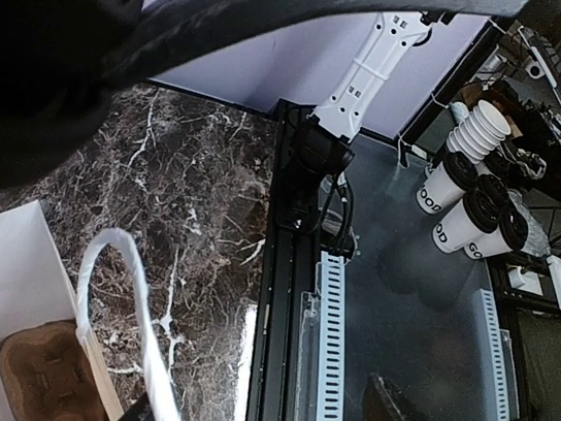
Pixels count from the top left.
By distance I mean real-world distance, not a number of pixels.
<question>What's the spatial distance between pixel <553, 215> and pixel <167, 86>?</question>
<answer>About 3.628m</answer>
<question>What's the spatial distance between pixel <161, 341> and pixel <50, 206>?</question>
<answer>About 0.235m</answer>
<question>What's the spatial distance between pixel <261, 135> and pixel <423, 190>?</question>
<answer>About 0.341m</answer>
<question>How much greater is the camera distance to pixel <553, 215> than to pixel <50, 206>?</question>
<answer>About 2.374m</answer>
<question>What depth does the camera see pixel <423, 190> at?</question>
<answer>About 0.679m</answer>
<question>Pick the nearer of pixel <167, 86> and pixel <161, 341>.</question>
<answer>Pixel <161, 341></answer>
